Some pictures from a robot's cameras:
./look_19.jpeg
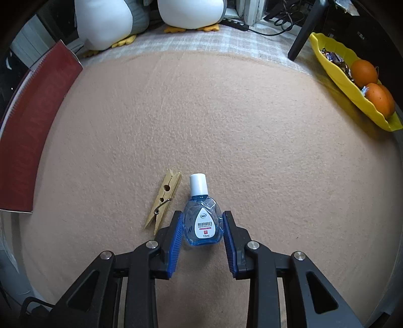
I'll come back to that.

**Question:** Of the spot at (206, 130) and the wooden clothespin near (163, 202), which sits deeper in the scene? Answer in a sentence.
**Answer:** The spot at (206, 130) is further.

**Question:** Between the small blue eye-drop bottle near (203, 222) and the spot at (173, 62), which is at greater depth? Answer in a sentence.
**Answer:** That would be the spot at (173, 62).

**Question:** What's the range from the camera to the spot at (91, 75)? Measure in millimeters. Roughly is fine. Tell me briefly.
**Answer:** About 186 mm.

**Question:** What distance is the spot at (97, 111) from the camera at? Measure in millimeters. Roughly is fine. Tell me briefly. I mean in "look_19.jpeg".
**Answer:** 165 mm or so.

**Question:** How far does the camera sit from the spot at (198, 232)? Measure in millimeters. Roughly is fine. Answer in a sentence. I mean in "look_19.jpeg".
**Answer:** I'd say 110 mm.

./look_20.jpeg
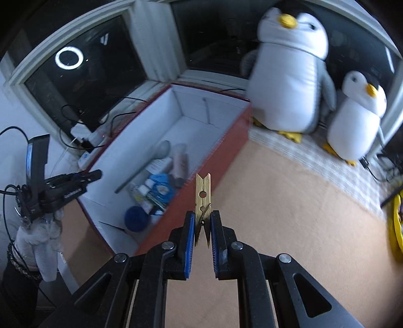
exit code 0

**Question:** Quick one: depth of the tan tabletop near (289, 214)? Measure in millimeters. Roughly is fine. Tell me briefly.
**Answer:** Maybe 231 mm.

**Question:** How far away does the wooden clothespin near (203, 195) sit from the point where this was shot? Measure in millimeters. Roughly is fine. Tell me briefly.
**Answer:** 122 mm, roughly.

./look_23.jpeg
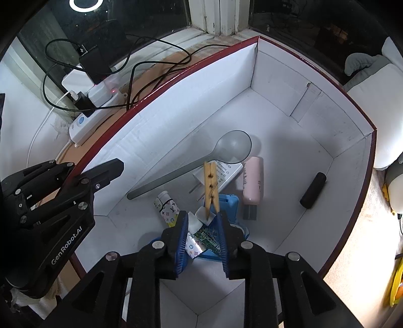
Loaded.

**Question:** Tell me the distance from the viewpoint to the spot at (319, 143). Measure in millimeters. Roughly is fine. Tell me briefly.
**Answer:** Depth: 186 mm.

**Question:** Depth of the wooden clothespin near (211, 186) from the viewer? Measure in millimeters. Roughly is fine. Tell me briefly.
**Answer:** Maybe 147 mm.

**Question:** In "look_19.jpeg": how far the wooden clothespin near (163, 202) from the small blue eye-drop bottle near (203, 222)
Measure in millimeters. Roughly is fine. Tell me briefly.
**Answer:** Roughly 38 mm.

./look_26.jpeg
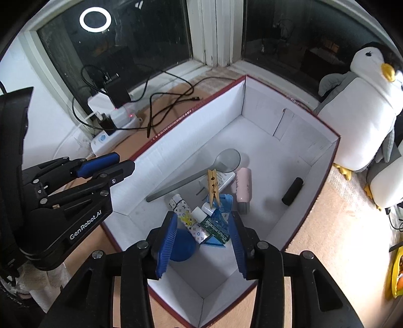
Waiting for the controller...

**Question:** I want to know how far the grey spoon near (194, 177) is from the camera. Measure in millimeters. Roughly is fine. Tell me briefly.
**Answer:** Estimated at 235 mm.

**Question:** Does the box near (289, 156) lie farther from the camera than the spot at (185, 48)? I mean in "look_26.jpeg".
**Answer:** No

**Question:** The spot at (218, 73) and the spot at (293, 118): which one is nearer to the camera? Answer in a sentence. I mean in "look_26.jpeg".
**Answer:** That's the spot at (293, 118).

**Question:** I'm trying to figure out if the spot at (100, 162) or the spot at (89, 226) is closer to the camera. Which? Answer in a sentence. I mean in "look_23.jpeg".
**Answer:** The spot at (89, 226) is nearer the lens.

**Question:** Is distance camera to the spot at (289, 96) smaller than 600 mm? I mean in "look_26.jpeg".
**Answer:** Yes

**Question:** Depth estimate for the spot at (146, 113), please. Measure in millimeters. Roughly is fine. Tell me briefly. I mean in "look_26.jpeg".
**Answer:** Looks like 335 mm.

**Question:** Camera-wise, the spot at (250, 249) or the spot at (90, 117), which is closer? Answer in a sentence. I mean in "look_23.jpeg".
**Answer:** The spot at (250, 249) is closer to the camera.

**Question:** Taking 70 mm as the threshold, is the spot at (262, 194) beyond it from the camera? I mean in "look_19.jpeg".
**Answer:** Yes

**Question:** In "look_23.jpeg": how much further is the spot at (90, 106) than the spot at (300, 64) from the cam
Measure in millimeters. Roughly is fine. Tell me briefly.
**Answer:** Looks like 73 mm.

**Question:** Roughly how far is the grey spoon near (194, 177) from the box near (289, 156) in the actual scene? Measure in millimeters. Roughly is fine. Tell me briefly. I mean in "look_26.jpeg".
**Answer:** Somewhere around 183 mm.

